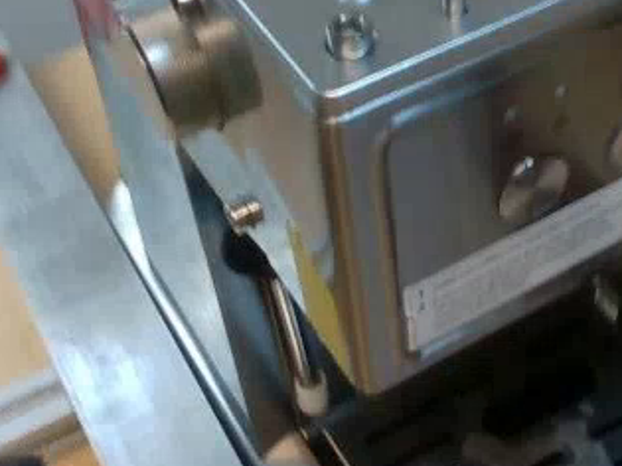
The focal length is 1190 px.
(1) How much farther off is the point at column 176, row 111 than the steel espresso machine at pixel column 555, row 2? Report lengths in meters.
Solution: I'd say 0.069 m.
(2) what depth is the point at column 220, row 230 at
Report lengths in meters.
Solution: 0.410 m or so.
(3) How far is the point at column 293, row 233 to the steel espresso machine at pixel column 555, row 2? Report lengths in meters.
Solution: About 0.089 m.
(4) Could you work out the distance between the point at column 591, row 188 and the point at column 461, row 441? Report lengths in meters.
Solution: approx 0.219 m
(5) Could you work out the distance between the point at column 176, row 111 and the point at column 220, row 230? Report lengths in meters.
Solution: Straight line: 0.108 m.
